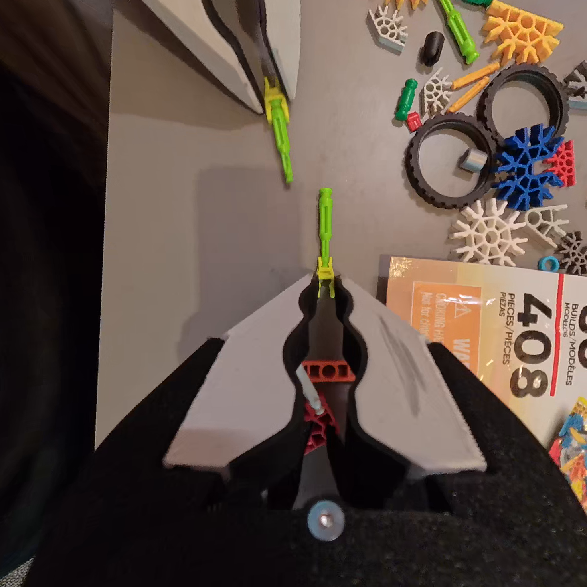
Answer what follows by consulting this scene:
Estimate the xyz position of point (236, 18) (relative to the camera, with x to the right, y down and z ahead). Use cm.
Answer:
(-2.4, -12.5, 16.2)

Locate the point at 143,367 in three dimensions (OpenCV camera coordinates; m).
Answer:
(-0.069, 0.035, 0.158)

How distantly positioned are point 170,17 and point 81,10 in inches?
7.42

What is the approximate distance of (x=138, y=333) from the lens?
159mm

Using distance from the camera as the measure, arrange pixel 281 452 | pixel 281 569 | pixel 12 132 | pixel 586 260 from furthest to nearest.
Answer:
pixel 12 132 > pixel 586 260 > pixel 281 452 > pixel 281 569

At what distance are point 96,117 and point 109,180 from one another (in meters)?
0.137

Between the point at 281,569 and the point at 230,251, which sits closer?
the point at 281,569

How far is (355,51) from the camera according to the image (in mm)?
160

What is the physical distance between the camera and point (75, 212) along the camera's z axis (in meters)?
0.191

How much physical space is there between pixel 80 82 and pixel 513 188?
0.293 m

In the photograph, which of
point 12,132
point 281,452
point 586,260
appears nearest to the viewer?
point 281,452

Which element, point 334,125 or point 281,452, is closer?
point 281,452

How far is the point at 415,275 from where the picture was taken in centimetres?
14.2

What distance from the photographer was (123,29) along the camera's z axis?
0.533 feet

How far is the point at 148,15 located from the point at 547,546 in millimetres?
227

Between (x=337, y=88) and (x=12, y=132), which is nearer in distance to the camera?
(x=337, y=88)

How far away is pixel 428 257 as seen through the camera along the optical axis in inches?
6.18

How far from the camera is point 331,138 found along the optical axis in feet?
0.524

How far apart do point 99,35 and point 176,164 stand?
0.577 ft

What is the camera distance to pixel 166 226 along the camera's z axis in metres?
0.160

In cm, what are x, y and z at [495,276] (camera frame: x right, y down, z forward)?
(9.3, -0.7, 13.9)

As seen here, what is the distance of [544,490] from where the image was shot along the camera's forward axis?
0.171 ft

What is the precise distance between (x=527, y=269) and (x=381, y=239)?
0.069 metres
